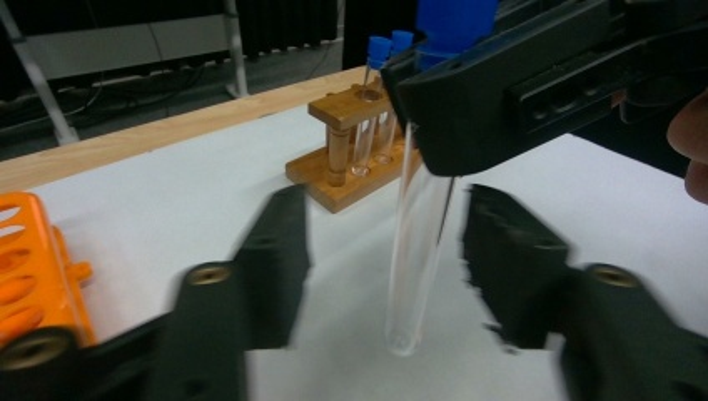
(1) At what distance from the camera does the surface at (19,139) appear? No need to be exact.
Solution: approx. 145 cm
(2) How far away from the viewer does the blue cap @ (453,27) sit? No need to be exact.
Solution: approx. 7 cm
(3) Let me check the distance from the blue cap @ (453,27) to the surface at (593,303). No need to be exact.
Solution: approx. 6 cm
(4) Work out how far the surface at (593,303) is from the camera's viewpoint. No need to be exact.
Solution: approx. 6 cm
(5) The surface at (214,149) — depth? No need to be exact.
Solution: approx. 36 cm
